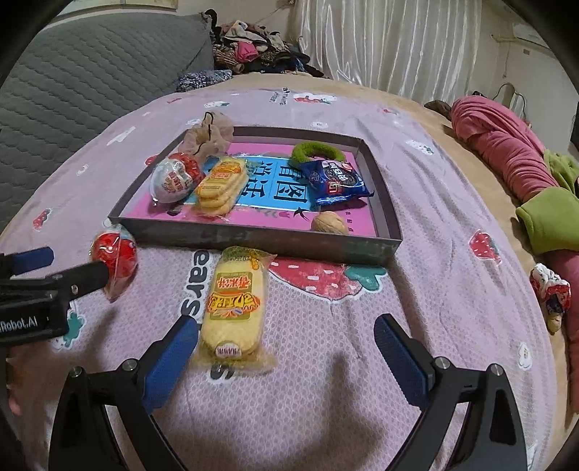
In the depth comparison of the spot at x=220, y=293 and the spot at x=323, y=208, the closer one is the spot at x=220, y=293.
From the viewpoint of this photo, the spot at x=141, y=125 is 40.8 cm away.
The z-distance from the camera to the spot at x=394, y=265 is 19.1 cm.
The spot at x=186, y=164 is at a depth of 21.8 cm.
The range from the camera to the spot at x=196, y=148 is 27.2 cm.
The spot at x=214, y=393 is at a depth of 11.6 cm.
